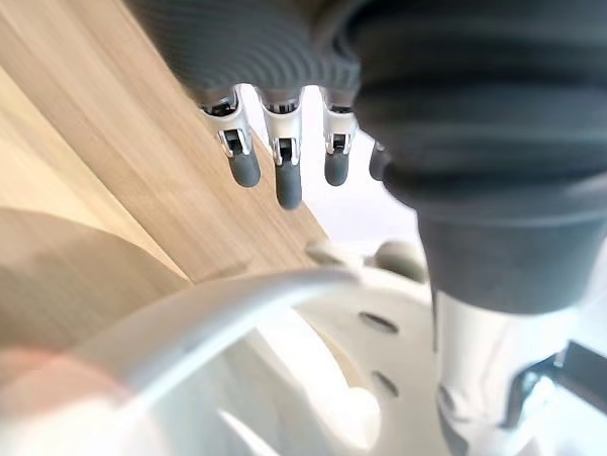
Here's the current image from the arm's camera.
Let me know whether the point at 456,304 is farther from the camera than 3 cm. Answer yes or no.
Yes.
distance from the point at 104,99 to the point at 506,124? Answer in a sentence.
The estimated distance from the point at 506,124 to the point at 104,99 is 13 cm.
camera to the point at 75,77 distance pls
Answer in a sentence.
The point at 75,77 appears at a camera distance of 11 cm.
Which one is deeper in the image, the point at 104,99 or the point at 64,309? Answer in a sentence.
Ranking the point at 64,309 and the point at 104,99 by depth, the farther comes out as the point at 104,99.
Camera distance of the point at 506,124? Tell me briefly.
The point at 506,124 sits 4 cm from the camera.
Depth comparison between the point at 26,246 and the point at 333,424: which is farther? Answer in a sentence.
Comparing the point at 333,424 and the point at 26,246, the more distant object is the point at 333,424.
What's the as-the-crow-flies distance from the point at 64,309 to the point at 75,77? Answer in a sentence.
Measured point to point, the point at 64,309 and the point at 75,77 are 8 cm apart.
